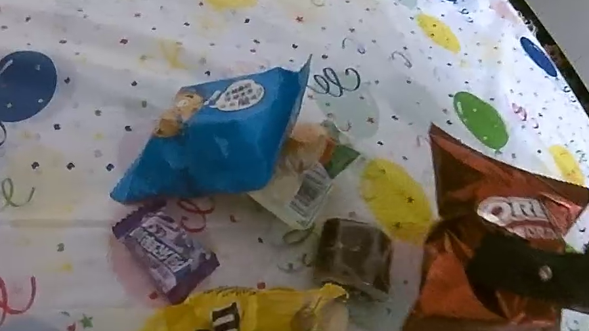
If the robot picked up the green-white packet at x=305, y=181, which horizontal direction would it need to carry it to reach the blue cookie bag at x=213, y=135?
Left
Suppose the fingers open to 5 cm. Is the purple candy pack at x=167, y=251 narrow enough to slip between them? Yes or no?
Yes
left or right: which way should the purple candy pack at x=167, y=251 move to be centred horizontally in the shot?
Right
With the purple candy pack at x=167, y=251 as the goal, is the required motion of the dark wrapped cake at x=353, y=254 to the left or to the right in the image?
Left
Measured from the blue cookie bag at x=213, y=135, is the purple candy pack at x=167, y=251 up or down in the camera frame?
Down
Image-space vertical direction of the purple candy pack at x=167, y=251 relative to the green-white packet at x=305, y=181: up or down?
Down
